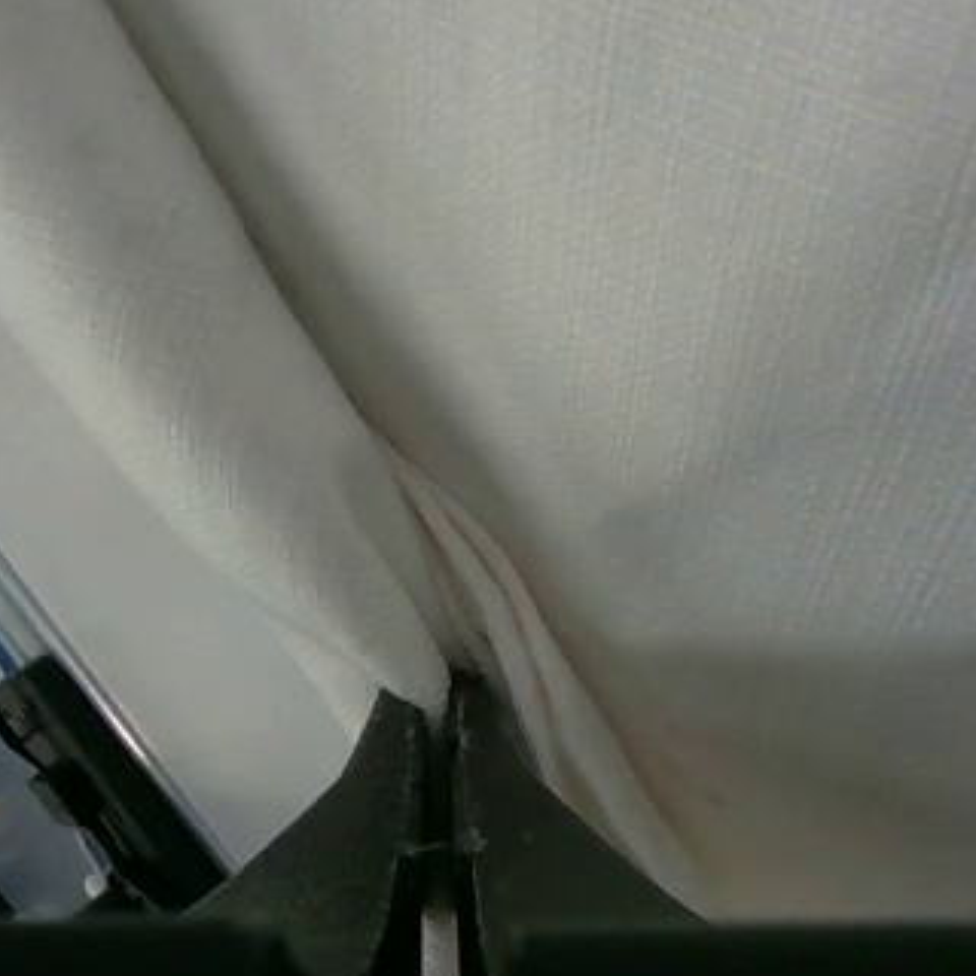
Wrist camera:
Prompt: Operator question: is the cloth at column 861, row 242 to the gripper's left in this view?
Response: Nope.

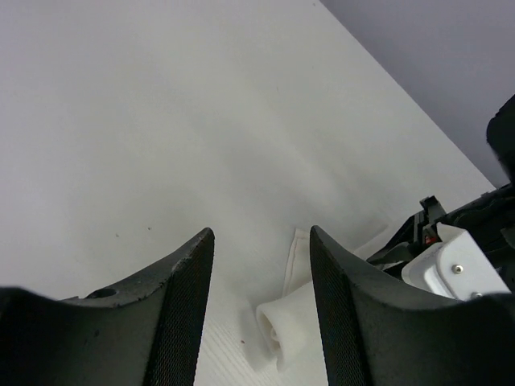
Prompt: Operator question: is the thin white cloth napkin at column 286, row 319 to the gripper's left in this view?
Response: Nope.

